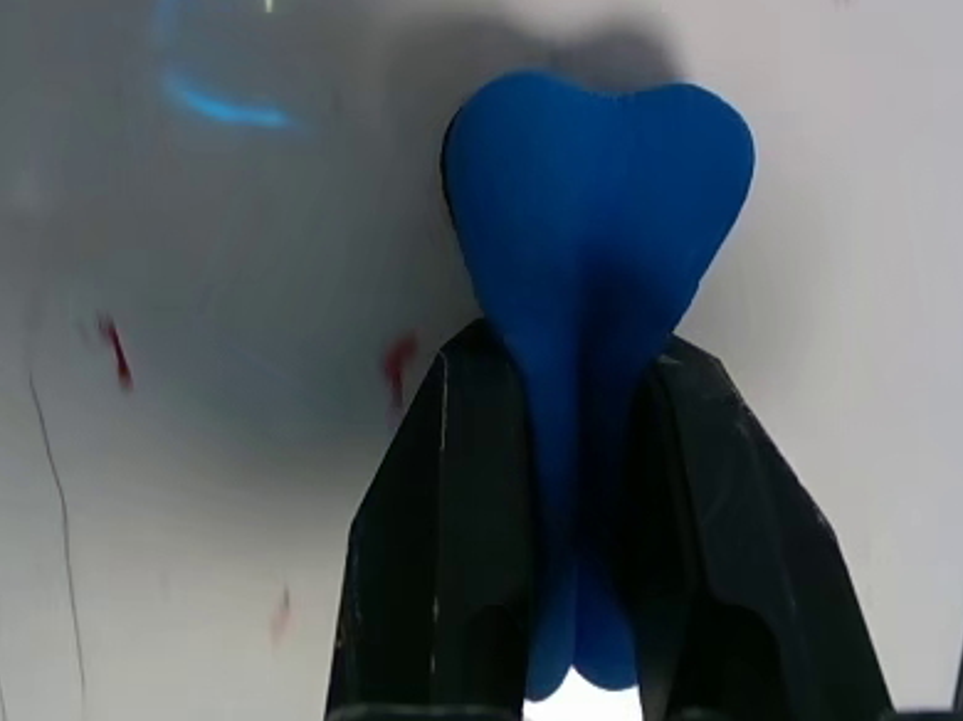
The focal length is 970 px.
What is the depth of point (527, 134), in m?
0.107
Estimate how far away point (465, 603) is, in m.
0.076
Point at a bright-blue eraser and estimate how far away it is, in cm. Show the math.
Pixel: (591, 228)
Opposite edges: (598, 92), (598, 682)
Size in the image = 682 - 92 = 590 px
Physical size ≈ 6.9 cm
Distance = focal length * physical size / size in the image = 970 * 6.9 / 590 = 11.3 cm
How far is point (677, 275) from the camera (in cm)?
11.1
